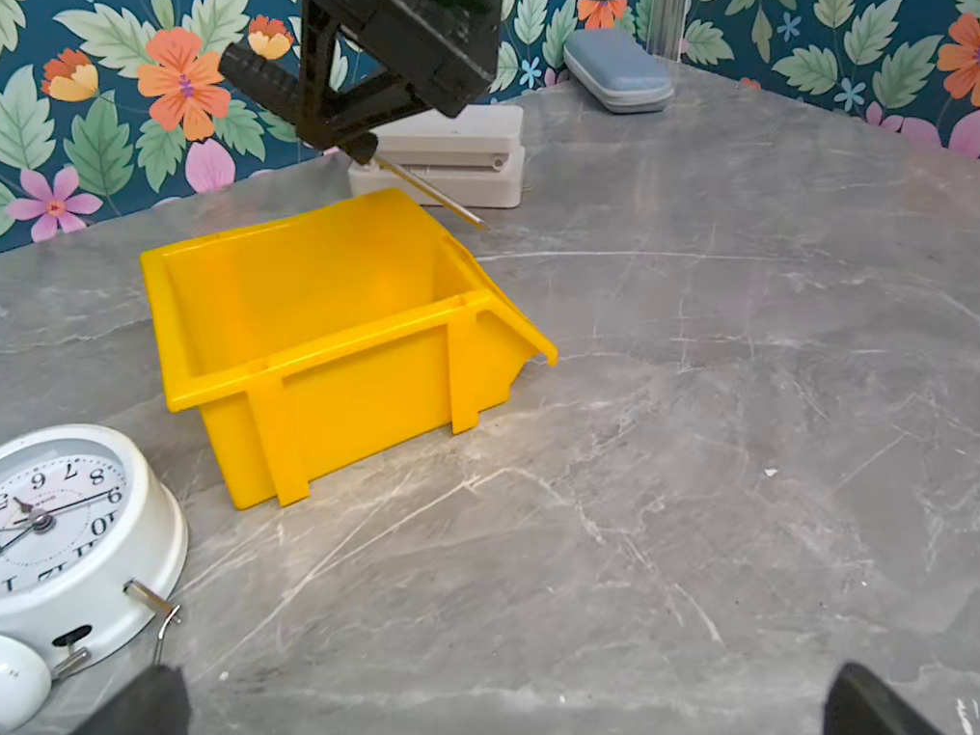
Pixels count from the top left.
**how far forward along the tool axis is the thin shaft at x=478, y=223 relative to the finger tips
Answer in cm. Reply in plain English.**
Projected onto the approach axis, the distance from the fingertips to the thin shaft at x=478, y=223 comes to 43.3 cm.

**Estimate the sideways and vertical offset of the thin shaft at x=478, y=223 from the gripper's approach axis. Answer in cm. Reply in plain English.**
To center the thin shaft at x=478, y=223 on the tool axis, the gripper moves 2.4 cm left and 7.3 cm down.

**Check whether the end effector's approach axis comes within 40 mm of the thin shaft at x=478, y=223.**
No.

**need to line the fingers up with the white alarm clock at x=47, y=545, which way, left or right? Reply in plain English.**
To reach the white alarm clock at x=47, y=545, the hand has to go left.

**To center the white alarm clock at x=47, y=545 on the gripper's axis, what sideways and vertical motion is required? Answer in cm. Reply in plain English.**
The alignment correction needed for the white alarm clock at x=47, y=545 in gripper coordinates is 17.5 cm left and 9.1 cm down.

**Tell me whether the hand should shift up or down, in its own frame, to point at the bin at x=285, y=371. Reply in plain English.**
To aim directly at the bin at x=285, y=371, the end effector must shift, in its own frame, down.

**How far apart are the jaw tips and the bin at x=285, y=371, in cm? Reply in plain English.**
The bin at x=285, y=371 is located 20.5 cm from the end effector's fingertips.

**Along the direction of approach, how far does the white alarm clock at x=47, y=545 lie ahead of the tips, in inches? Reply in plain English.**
The approach depth from the fingertips to the white alarm clock at x=47, y=545 is about 4.9 in.

